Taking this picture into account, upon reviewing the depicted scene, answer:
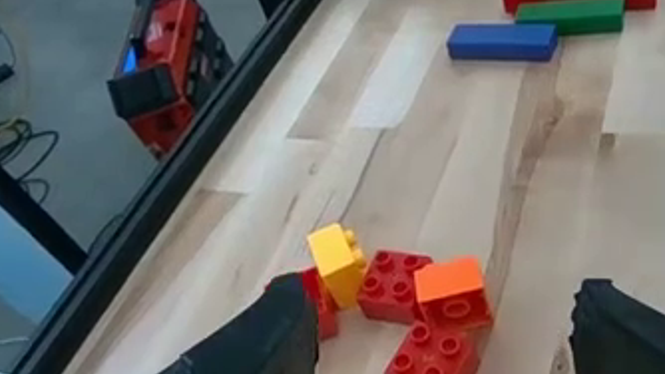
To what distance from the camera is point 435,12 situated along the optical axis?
52.3 centimetres

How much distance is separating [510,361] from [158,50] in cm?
148.1

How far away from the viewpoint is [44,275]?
49.19 inches

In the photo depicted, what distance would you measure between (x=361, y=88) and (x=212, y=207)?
5.57 inches

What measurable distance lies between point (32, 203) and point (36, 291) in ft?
0.60

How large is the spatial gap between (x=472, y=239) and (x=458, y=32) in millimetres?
184

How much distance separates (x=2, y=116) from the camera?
8.512 feet

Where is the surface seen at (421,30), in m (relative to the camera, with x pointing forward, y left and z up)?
(0.514, -0.072, 0.125)

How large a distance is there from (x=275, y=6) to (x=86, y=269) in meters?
0.33

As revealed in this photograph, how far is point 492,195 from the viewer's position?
0.37m

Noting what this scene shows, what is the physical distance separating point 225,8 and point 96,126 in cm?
69.7

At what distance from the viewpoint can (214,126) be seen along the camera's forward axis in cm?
49.2

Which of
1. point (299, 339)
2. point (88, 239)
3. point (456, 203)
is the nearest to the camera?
point (299, 339)

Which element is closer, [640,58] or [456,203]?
[456,203]

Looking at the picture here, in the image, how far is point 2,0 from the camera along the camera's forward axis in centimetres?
347.5

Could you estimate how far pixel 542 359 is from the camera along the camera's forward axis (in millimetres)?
292

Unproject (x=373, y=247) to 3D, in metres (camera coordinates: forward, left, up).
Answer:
(0.375, -0.024, -0.035)

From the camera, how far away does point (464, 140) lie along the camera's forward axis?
0.41 metres

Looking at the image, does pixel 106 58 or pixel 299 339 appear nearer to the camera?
pixel 299 339

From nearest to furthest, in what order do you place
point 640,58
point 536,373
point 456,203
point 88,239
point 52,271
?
point 536,373, point 456,203, point 640,58, point 52,271, point 88,239

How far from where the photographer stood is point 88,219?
1.94 metres

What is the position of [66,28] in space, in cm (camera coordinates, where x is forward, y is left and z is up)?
(297.7, 117.5, 70.5)

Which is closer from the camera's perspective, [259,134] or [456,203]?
[456,203]
